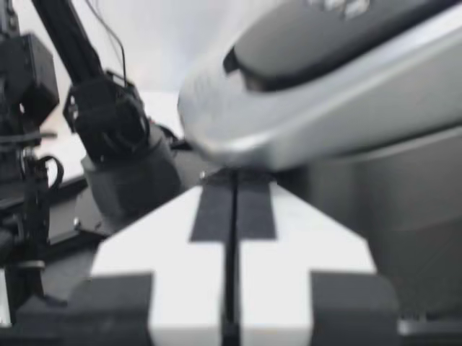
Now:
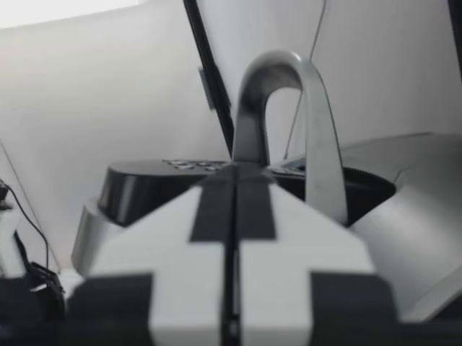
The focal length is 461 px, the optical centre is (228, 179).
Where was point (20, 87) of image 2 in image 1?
out of view
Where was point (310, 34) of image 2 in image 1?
out of view
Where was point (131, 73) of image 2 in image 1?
out of view
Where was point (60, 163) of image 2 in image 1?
out of view
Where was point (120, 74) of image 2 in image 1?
out of view
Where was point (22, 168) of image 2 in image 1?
out of view
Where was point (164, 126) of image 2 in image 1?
out of view
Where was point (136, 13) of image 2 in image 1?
out of view
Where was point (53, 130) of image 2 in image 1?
out of view
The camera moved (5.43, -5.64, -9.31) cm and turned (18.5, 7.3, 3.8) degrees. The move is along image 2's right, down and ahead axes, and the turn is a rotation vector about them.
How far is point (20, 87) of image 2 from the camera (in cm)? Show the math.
Same point in image 1: out of view, so can't triangulate
Depth by eye ≈ 95.5 cm
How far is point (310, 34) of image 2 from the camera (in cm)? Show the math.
Same point in image 1: out of view, so can't triangulate
Depth by eye ≈ 55.0 cm
